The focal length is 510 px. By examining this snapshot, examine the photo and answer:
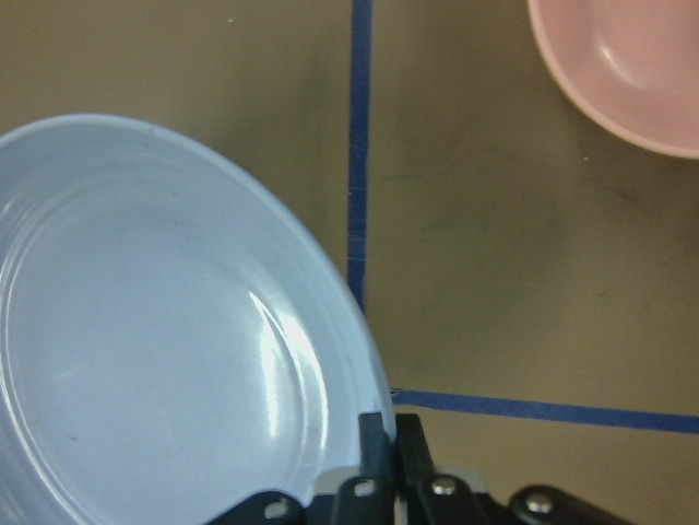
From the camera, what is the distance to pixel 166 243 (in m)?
0.16

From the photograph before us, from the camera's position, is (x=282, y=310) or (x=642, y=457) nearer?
(x=282, y=310)

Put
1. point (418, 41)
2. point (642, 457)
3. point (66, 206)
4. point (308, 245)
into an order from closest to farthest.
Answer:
point (308, 245), point (66, 206), point (418, 41), point (642, 457)

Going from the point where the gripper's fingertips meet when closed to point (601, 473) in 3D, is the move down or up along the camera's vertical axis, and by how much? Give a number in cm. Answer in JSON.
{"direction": "down", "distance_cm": 5.4}

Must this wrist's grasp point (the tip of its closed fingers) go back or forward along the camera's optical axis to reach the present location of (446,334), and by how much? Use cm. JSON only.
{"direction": "forward", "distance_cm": 10.5}

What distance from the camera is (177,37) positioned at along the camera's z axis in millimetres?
260

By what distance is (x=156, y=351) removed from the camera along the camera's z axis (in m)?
0.16

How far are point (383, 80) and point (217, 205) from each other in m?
0.14

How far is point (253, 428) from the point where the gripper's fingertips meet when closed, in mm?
44

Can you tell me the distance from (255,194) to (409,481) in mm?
86

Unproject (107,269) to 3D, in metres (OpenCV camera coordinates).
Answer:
(-0.080, 0.002, 0.166)

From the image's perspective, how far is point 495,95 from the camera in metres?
0.24

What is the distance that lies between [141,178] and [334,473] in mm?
105

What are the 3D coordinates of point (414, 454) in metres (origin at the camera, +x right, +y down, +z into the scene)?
(0.016, 0.049, 0.131)

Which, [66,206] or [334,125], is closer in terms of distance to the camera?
[66,206]

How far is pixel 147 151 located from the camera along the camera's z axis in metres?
0.15

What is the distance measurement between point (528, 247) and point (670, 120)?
0.08m

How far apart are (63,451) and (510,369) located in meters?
0.20

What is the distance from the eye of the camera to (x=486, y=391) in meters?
0.27

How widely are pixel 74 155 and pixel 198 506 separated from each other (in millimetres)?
130

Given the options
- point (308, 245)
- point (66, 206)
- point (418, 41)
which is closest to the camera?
point (308, 245)

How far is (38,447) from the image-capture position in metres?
0.19

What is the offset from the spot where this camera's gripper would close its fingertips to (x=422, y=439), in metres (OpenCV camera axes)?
(0.008, -0.009, -0.020)

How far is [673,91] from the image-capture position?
0.22 meters

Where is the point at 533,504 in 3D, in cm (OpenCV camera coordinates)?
(3.7, 5.0, 10.4)

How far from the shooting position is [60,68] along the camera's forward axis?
0.27m
